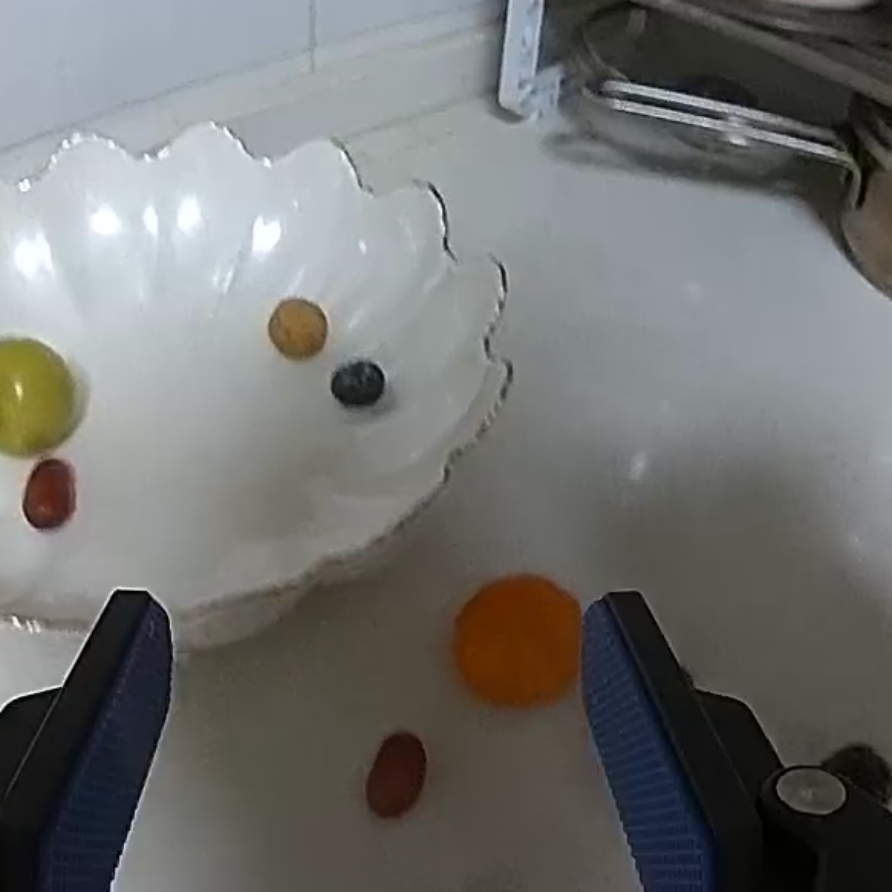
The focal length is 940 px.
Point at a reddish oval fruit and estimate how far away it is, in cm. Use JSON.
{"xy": [398, 771], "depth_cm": 27.6}
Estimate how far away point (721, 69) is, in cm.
61.8
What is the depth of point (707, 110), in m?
0.494
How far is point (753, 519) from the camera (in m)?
0.366
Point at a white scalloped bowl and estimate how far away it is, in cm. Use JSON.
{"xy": [228, 481], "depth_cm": 37.0}
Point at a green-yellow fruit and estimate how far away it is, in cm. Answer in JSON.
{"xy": [16, 384], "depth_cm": 34.7}
